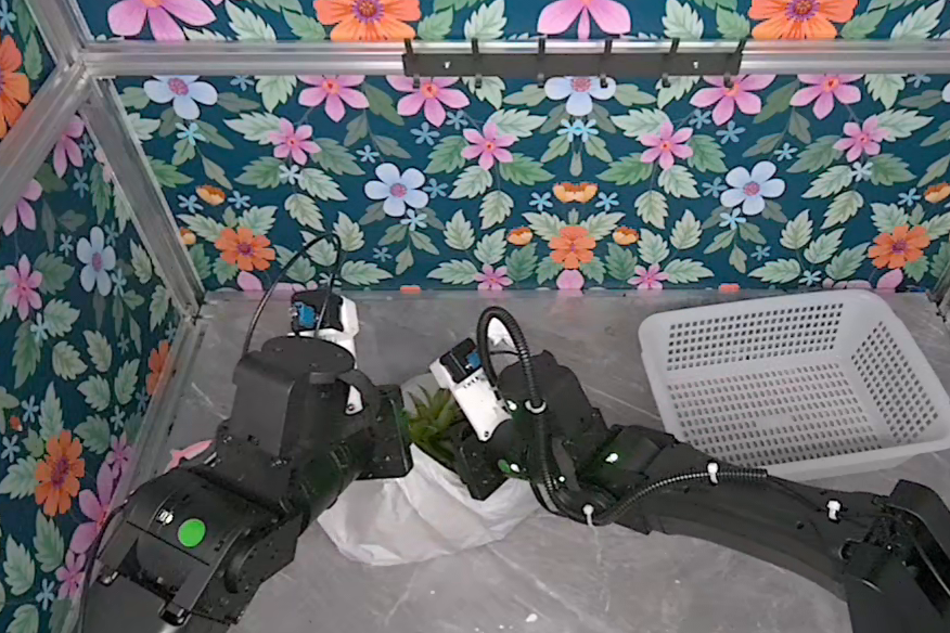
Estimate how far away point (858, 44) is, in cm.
95.6
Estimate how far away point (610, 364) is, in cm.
115.9
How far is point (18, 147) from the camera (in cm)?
83.4
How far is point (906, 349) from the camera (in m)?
1.037
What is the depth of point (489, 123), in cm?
104.0
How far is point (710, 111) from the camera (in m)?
1.029
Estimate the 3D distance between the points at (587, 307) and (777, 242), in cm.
30.0
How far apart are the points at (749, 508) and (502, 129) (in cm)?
66.4
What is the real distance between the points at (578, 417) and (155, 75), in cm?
71.3
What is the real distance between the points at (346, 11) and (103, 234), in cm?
44.1
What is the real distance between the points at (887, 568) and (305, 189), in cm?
90.7
